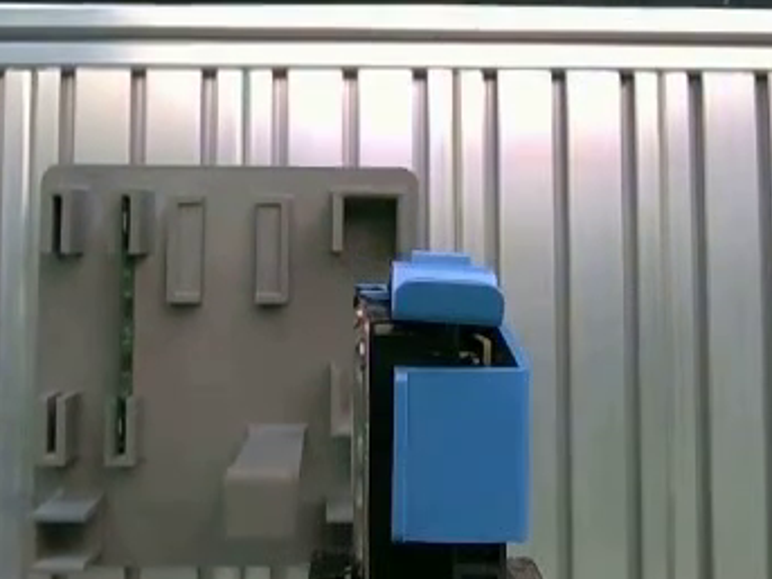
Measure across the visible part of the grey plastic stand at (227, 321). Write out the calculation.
Real size ≈ 21.3 cm
Opposite edges: (224, 564), (230, 170)
Apparent size = √((230 − 224)² + (564 − 170)²) = 394 px
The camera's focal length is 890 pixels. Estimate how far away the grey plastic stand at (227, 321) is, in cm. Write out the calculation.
Depth = focal length × real size ÷ apparent size = 890 × 21.3 ÷ 394 = 48.1 cm
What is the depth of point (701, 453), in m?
0.50
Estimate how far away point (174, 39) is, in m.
0.51
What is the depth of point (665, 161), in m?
0.51
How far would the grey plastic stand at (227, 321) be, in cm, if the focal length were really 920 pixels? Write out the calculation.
Depth = focal length × real size ÷ apparent size = 920 × 21.3 ÷ 394 = 49.7 cm
